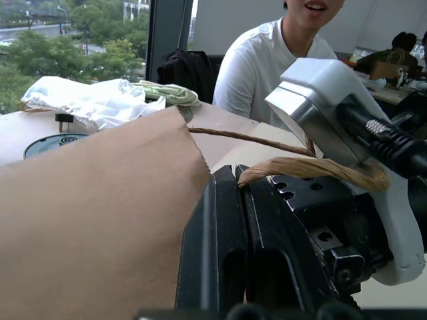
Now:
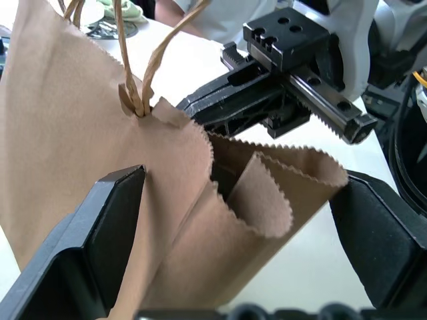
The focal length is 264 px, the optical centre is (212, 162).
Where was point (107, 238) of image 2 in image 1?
on the gripper
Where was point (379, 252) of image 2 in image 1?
on the gripper
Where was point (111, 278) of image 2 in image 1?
on the gripper
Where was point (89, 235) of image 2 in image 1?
on the gripper
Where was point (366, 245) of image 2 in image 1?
on the gripper
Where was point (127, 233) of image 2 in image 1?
on the gripper
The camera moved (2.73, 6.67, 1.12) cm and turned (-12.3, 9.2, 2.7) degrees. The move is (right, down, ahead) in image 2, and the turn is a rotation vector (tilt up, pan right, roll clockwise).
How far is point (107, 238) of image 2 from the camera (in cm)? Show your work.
Match in image 1: it moves with the camera, so can't triangulate
Depth by eye: about 6.8 cm
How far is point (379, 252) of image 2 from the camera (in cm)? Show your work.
Match in image 1: it moves with the camera, so can't triangulate
Depth by eye: about 6.9 cm
